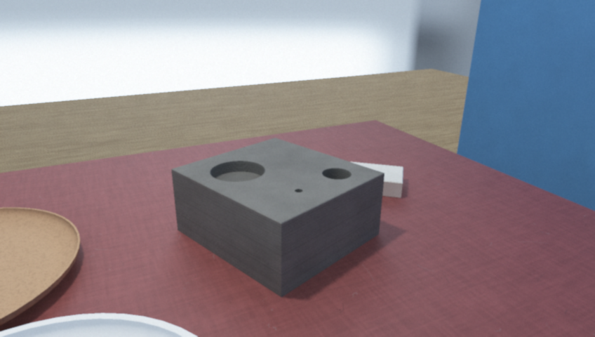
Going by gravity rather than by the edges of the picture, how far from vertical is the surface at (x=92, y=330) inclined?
Roughly 33°.
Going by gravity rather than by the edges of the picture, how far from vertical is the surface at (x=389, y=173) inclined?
Roughly 90°.
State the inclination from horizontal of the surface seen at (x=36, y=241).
Roughly 0°.
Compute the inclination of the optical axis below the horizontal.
Roughly 22°.
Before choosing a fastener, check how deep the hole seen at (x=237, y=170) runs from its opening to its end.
Roughly 1.0 centimeters.
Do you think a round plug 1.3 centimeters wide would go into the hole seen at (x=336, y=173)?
Yes.
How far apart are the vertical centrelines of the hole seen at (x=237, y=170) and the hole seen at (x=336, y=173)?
Roughly 8.2 centimeters.
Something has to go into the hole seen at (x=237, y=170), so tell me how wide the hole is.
Roughly 4.5 centimeters.
